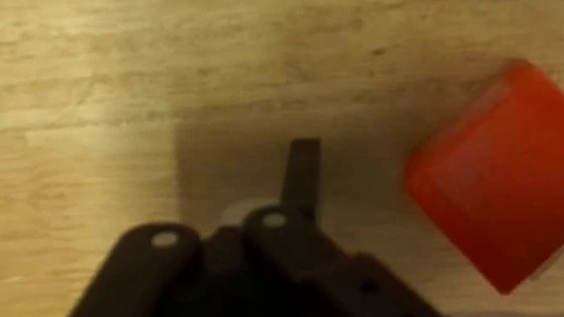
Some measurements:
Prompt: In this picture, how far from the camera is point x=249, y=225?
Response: Somewhere near 4.7 in.

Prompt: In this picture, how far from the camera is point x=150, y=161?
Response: Somewhere near 6.4 in.

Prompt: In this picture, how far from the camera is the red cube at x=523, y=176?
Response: Somewhere near 5.4 in.

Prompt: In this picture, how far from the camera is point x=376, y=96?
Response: Somewhere near 6.1 in.

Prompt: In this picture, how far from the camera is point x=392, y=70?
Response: Somewhere near 6.0 in.

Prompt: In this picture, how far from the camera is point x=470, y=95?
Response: Somewhere near 6.1 in.

